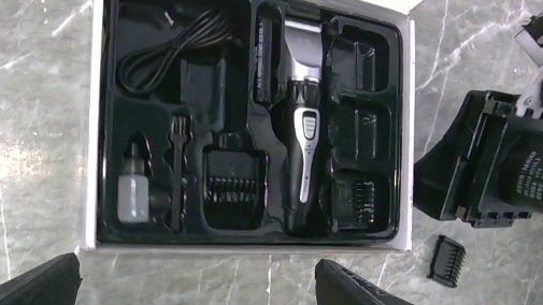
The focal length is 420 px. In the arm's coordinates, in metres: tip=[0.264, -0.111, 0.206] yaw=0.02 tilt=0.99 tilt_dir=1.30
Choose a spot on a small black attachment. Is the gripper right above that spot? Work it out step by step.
Small black attachment: at (448, 256)
Spot straight below the gripper: (107, 249)
Offset right in the image ~ 0.363 m
Offset up in the image ~ -0.008 m
Image right, in the arm's axes = (cos(yaw), sin(yaw)) = (cos(0.02), sin(0.02)) = (1.000, 0.020)
Image up, in the arm's axes = (-sin(yaw), cos(yaw)) = (-0.020, 1.000)
Move = offset right * image right + offset up * image up = 0.363 * (1.000, 0.020) + (-0.008) * (-0.020, 1.000) = (0.363, -0.001) m
Goal = tip + move = (0.264, -0.111) + (0.363, -0.001) = (0.627, -0.112) m
Distance to move = sqrt(0.363**2 + (-0.001)**2) = 0.363 m
Lined up (within 0.02 m)? 0.363 >= 0.02, so no
